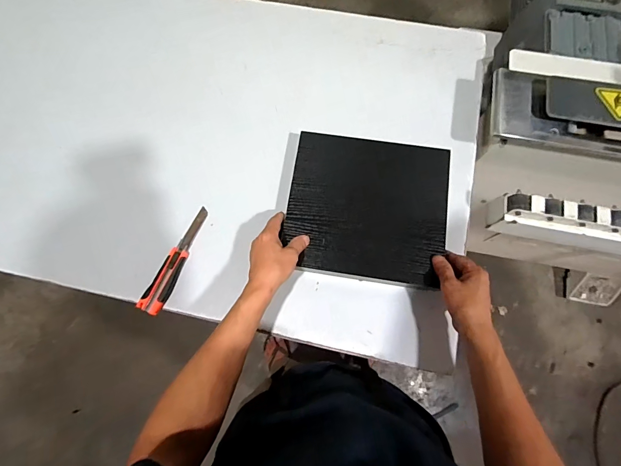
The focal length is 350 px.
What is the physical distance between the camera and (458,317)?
0.519 metres

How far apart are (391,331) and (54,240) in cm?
70.9

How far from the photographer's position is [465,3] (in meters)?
2.023

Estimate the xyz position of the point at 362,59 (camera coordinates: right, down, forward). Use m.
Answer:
(0.110, -0.369, 0.735)

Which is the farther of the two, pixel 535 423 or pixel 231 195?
pixel 231 195

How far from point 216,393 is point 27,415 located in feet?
5.248

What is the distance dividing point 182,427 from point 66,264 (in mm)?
532

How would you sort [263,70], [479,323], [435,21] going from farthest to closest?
[435,21]
[263,70]
[479,323]

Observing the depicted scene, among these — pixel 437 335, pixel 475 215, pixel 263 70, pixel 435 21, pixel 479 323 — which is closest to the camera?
pixel 479 323

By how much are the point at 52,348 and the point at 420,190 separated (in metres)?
1.716

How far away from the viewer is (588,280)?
1.450 m

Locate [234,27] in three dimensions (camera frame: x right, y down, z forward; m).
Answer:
(-0.161, -0.435, 0.720)

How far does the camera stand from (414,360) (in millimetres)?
596

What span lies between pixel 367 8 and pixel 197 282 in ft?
6.772

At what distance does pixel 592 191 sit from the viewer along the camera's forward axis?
0.803 metres

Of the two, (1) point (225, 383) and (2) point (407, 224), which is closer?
(1) point (225, 383)

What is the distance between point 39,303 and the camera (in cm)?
160.9

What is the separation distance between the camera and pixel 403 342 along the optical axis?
0.606 m

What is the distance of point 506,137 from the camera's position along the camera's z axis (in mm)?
620

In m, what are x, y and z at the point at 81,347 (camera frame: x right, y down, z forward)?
(-1.016, 0.505, 1.526)

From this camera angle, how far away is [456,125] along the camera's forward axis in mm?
699

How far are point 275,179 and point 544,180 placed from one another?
0.640 m
